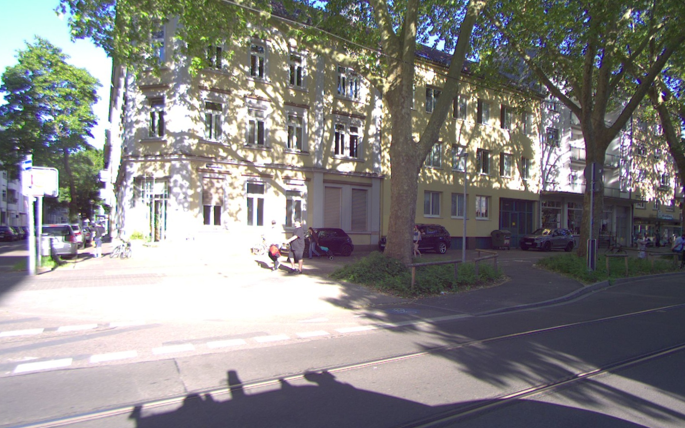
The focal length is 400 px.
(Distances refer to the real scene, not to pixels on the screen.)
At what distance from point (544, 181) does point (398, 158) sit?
1084 inches

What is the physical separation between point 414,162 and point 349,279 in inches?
175

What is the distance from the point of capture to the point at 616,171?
138 feet

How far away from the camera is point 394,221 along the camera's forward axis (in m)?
12.9

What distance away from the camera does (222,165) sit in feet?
67.6

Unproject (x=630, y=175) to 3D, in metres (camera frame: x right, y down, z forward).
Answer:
(30.97, -3.99, 43.76)

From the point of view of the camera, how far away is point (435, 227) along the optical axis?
24915 millimetres

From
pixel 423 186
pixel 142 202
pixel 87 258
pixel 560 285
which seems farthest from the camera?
pixel 423 186

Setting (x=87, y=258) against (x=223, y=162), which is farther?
(x=223, y=162)

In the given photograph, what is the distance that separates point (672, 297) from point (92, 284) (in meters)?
13.8

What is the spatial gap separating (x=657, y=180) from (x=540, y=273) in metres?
45.4

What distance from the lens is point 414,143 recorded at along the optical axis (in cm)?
1341

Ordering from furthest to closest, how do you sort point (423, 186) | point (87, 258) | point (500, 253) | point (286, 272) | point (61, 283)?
point (423, 186) > point (500, 253) > point (87, 258) > point (286, 272) > point (61, 283)

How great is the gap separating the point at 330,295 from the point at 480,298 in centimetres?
342

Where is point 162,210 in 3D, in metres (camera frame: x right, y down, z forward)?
(-9.06, -0.15, 19.95)

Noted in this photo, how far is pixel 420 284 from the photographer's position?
10224 millimetres

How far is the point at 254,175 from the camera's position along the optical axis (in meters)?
21.5

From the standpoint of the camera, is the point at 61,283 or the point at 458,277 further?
the point at 458,277

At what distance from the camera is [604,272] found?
14.3 metres

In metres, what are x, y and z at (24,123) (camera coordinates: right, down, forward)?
(-22.04, -6.00, 27.51)

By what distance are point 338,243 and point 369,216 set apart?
460cm

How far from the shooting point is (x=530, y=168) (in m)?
34.3

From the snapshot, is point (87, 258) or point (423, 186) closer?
point (87, 258)
